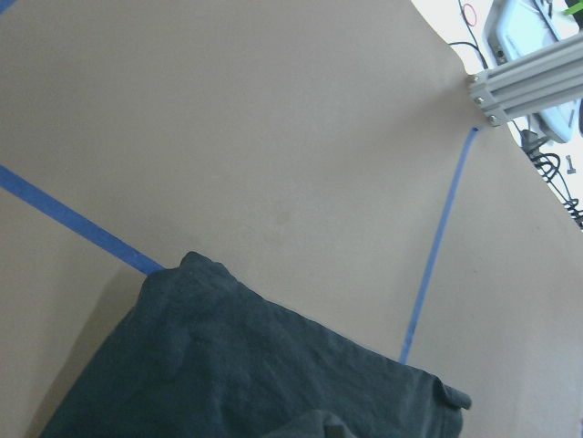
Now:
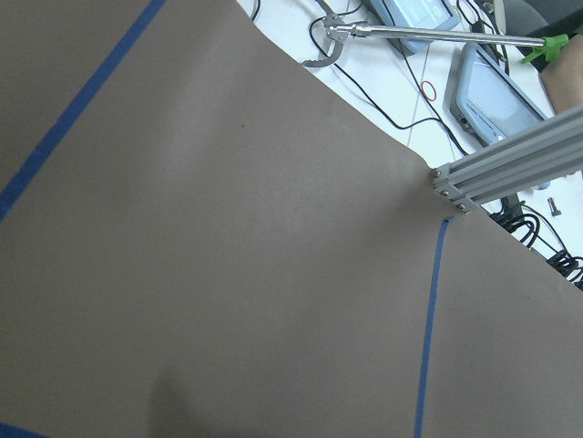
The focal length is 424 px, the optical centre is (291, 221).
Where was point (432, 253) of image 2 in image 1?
[456, 157]
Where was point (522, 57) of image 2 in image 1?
[565, 8]
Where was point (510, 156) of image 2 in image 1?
[557, 60]
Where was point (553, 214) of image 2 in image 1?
[568, 172]
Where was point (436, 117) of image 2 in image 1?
[474, 43]
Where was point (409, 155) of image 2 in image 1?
[450, 54]
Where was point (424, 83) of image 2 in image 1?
[467, 6]
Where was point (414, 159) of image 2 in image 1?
[454, 59]
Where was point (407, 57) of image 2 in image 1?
out of view
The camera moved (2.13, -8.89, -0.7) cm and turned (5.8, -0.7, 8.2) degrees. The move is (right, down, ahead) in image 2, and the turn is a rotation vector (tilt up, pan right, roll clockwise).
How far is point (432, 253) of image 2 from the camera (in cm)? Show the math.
In image 1: (456, 157)
Lens distortion: small
Corrected for the turn = (456, 157) rotated by (-5.8, 0.7, -8.2) degrees = (452, 177)
Parallax in y = 177 - 253 = -76 px
Pixels from centre = 177 - 221 = -44 px
Depth = (focal length * move down - pixels from centre * move ahead) / parallax = (424 * (-8.89) - (-44) * (-0.7)) / (-76) = (-3769.36 - 30.8) / (-76) = -3800.16 / (-76) = 50.0 cm
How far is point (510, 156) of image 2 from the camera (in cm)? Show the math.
In image 1: (557, 60)
Lens distortion: small
Corrected for the turn = (557, 60) rotated by (-5.8, 0.7, -8.2) degrees = (532, 71)
Parallax in y = 71 - 156 = -85 px
Pixels from centre = 71 - 221 = -150 px
Depth = (focal length * move down - pixels from centre * move ahead) / parallax = (424 * (-8.89) - (-150) * (-0.7)) / (-85) = (-3769.36 - 105) / (-85) = -3874.36 / (-85) = 45.6 cm
